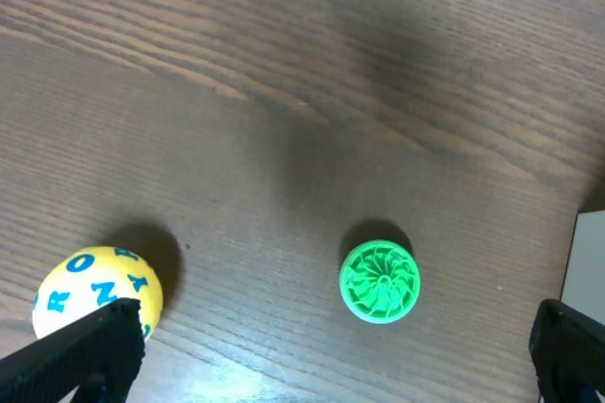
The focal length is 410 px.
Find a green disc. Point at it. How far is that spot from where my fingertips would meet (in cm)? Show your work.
Where the fingertips would meet: at (327, 321), depth ≈ 9.5 cm
Green disc: at (380, 277), depth ≈ 25.7 cm
Ahead = object depth - fingertip depth = 25.7 - 9.5 = 16.2 cm
Right of the fingertips ≈ 3.2 cm
Down from the fingertips ≈ 3.0 cm
Distance = √(ahead² + right² + down²) = √(16.2² + 3.2² + 3.0²) = 16.8 cm
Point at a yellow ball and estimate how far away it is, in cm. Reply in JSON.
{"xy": [103, 275], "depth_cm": 21.9}
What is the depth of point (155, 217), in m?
0.28
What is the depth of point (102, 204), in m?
0.28
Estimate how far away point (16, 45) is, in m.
0.30
